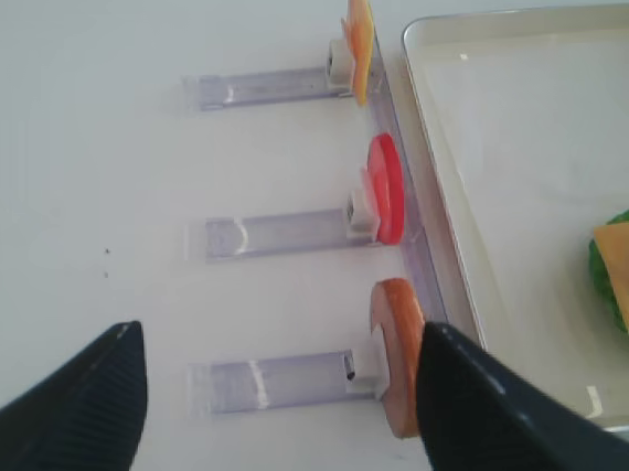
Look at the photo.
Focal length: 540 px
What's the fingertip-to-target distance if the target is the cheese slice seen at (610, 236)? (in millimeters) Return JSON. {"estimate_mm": 331}
